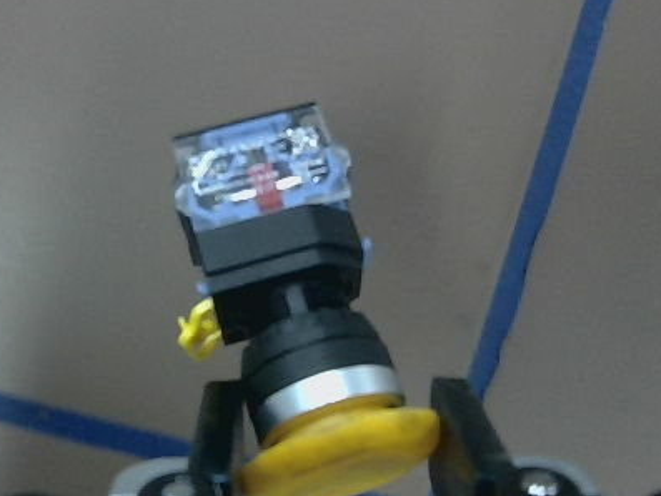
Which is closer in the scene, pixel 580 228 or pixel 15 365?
pixel 15 365

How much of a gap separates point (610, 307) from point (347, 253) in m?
0.17

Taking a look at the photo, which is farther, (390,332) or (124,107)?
(390,332)

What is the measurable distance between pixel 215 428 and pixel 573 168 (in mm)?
190

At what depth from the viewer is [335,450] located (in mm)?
131

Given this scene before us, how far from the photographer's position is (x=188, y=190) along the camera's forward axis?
0.16 m

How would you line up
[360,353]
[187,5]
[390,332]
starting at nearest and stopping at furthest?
[360,353]
[187,5]
[390,332]

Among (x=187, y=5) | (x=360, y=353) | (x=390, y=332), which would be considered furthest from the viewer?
(x=390, y=332)

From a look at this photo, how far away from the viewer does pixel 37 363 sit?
0.853 feet

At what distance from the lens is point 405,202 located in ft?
0.89

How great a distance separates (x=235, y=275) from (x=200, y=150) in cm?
3.2

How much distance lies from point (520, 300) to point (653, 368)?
0.06m

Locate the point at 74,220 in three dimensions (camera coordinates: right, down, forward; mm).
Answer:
(-86, -9, 256)

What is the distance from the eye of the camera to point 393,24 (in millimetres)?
265

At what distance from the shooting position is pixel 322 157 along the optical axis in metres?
0.16

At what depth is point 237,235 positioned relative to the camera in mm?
153

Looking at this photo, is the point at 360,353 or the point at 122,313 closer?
the point at 360,353

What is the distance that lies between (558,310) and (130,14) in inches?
7.12

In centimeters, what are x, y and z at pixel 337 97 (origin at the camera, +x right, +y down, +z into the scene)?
(0.2, -5.1, 26.5)

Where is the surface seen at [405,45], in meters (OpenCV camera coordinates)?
(0.025, -0.069, 0.266)

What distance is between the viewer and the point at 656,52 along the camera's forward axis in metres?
0.28

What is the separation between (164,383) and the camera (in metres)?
0.27

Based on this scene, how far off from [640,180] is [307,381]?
0.19 m
